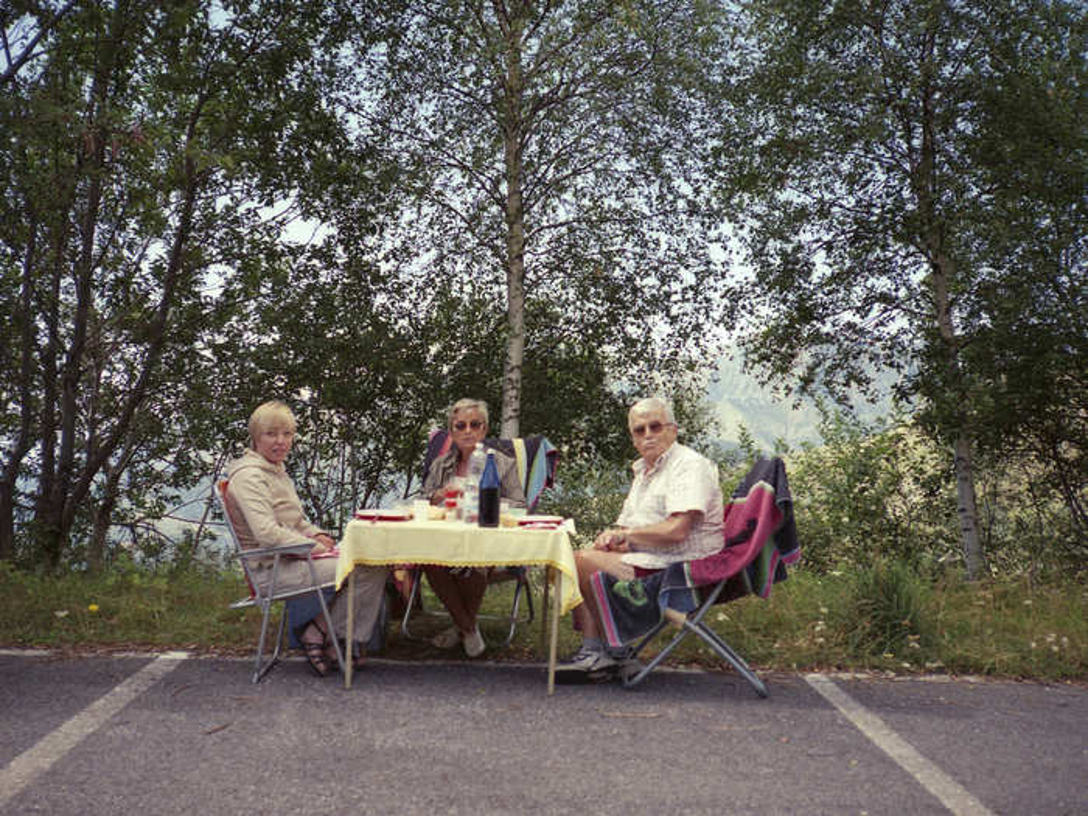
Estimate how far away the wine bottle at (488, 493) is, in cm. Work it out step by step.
Edge pixels: (490, 450), (488, 527)
Real size ≈ 36.0 cm
Size in pixels = √((490 - 488)² + (527 - 450)²) = 77 px
Focal length ≈ 840 px
Distance = focal length × real size / size in pixels = 840 × 36.0 / 77 = 392.7 cm
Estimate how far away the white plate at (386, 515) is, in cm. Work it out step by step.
Edge pixels: (354, 514), (411, 516)
Real size ≈ 28.7 cm
Size in pixels = √((411 - 354)² + (516 - 514)²) = 57 px
Distance = focal length × real size / size in pixels = 840 × 28.7 / 57 = 422.9 cm
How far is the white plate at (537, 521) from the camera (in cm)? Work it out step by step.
Edge pixels: (518, 522), (563, 522)
Real size ≈ 22.8 cm
Size in pixels = 563 - 518 = 45 px
Distance = focal length × real size / size in pixels = 840 × 22.8 / 45 = 425.6 cm
